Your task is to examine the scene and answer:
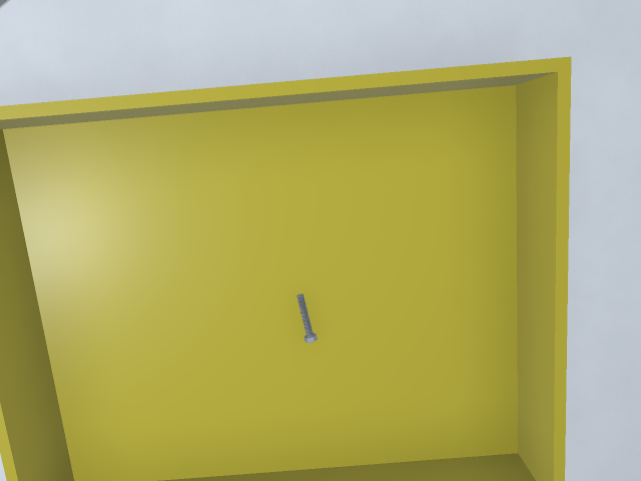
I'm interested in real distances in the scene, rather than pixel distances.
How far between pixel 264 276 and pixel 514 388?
0.516 feet

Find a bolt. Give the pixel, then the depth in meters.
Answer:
(305,320), 0.263 meters

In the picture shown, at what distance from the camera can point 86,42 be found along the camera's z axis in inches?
9.55

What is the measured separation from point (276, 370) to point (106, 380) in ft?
0.321

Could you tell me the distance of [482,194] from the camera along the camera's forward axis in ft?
0.836

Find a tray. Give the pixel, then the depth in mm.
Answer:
(260, 215), 257 mm

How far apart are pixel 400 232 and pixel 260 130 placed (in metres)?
0.091

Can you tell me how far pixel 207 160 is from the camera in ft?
0.823

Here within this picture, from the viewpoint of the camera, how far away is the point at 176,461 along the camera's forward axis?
0.284 metres

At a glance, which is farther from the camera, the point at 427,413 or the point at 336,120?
the point at 427,413

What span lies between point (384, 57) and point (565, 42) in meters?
0.092

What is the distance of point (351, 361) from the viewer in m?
0.273

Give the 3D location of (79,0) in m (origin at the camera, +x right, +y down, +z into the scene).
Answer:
(-0.120, -0.120, 0.239)

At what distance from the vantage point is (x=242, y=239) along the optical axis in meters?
0.259

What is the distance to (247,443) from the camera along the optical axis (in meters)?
0.282

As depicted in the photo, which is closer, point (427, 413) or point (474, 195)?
point (474, 195)

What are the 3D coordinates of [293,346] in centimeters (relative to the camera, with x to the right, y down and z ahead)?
(-1.5, 6.0, 27.1)

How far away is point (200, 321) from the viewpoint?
26.8cm

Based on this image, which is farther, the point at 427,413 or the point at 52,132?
the point at 427,413
